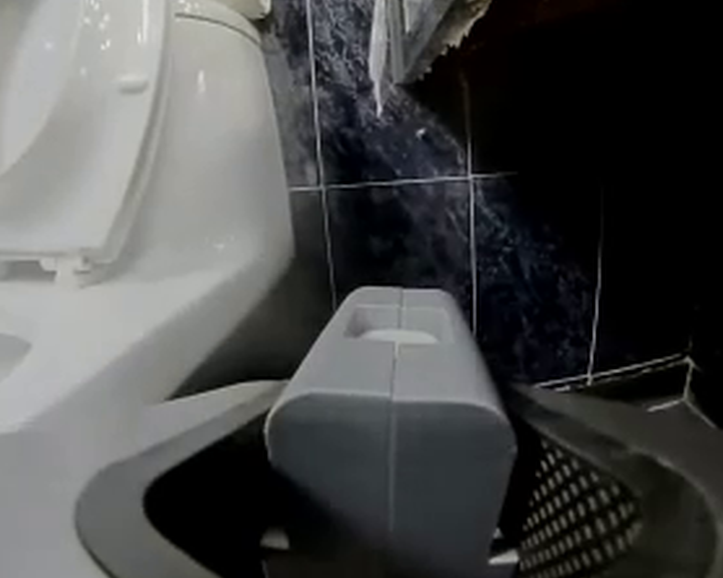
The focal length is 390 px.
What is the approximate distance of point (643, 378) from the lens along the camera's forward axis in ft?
2.262

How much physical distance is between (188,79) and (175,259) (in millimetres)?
183

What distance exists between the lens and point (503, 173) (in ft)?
1.830

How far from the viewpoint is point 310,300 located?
2.150 ft

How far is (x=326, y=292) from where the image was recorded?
0.648 metres

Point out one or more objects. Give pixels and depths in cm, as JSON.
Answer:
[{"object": "toilet brush", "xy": [386, 469], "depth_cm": 8.8}]

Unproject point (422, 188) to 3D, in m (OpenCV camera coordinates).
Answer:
(0.092, -0.149, 0.573)

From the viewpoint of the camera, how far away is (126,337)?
24.5 cm

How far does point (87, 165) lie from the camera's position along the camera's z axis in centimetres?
28.4

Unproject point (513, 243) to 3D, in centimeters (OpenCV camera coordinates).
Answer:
(24.5, -6.6, 60.3)

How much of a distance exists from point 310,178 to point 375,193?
10.2 centimetres

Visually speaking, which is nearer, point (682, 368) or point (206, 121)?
point (206, 121)

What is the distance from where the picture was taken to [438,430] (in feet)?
0.268

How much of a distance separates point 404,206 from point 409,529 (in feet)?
1.729

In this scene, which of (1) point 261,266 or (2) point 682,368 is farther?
(2) point 682,368

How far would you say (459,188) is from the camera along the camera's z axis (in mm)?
571

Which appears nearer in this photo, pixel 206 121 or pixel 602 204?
pixel 206 121

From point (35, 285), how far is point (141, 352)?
204mm
